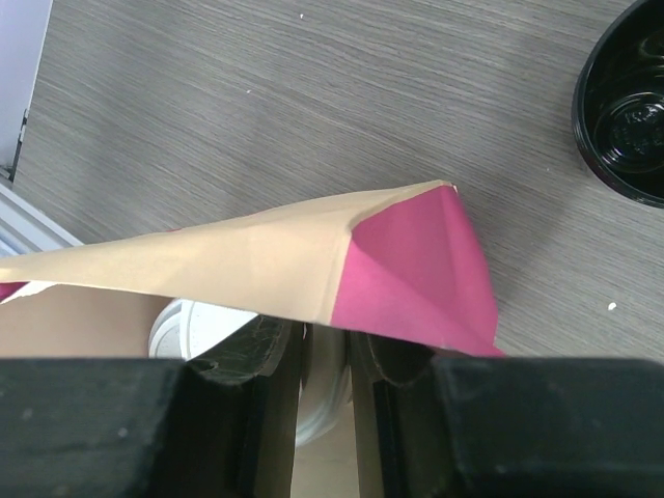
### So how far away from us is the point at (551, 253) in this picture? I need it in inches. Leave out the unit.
10.5

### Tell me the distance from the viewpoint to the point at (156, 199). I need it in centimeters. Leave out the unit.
39.3

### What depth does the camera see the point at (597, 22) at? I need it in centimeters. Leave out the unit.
24.5

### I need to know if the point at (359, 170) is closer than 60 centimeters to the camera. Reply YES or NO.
YES.

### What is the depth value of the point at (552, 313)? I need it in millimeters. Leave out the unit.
269

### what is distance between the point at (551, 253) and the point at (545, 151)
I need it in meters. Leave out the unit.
0.067

